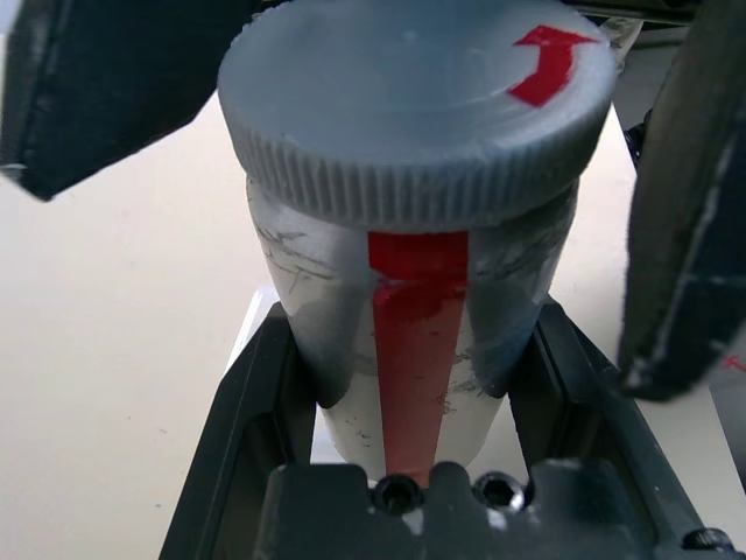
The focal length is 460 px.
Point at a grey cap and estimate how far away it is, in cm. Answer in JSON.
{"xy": [387, 116], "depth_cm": 5.1}
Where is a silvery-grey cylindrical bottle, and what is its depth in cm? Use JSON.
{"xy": [415, 137], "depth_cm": 4.9}
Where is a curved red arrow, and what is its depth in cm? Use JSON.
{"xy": [555, 43], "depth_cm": 5.7}
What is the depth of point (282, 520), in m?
0.06
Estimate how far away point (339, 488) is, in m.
0.06
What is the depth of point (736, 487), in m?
0.22
